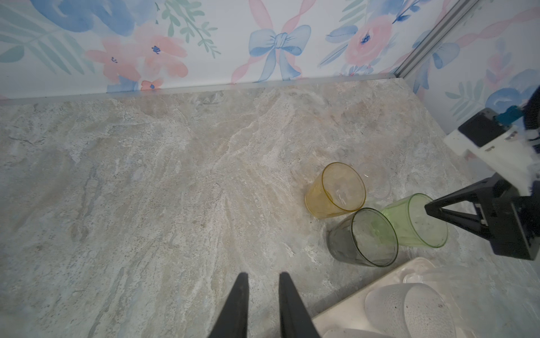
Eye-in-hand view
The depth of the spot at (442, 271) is 36cm.
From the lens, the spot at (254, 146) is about 37cm away.
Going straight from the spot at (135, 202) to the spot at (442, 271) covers 55cm.
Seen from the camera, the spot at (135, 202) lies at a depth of 27cm.
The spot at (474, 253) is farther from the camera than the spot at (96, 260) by 16cm.
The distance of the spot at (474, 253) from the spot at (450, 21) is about 57cm.
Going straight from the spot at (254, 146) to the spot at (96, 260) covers 27cm.
